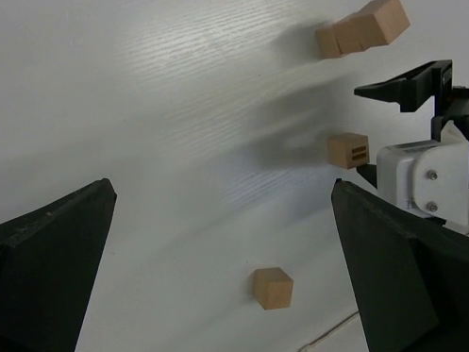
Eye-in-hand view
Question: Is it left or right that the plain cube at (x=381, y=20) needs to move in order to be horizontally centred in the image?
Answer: Left.

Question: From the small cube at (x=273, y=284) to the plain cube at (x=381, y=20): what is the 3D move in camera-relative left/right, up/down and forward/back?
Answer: 8.0 cm to the right, 23.8 cm up, 7.2 cm back.

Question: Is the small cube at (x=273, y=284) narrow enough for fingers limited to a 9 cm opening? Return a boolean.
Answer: True

